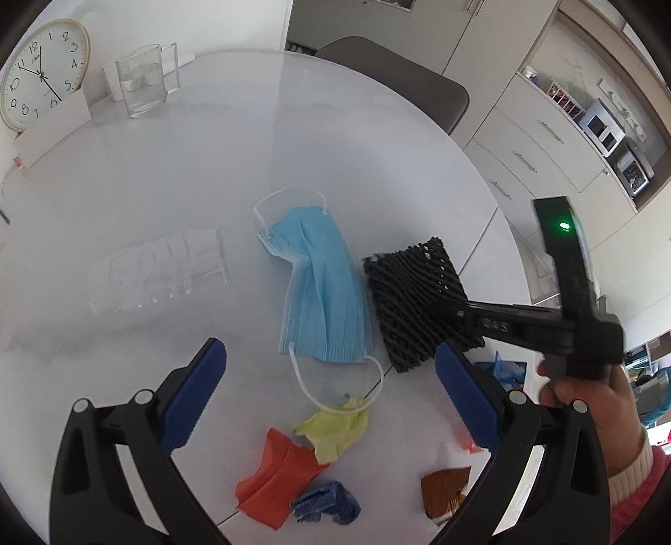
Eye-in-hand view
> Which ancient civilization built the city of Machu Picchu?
Machu Picchu was built by the Inca civilization.
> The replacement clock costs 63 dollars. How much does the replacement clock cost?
63 dollars
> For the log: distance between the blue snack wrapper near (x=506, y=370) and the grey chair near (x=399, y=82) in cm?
64.3 centimetres.
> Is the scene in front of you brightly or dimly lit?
The scene is brightly lit.
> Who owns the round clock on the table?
Can't tell from the photo.
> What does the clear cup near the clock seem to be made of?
It seems to be made of clear glass or plastic.
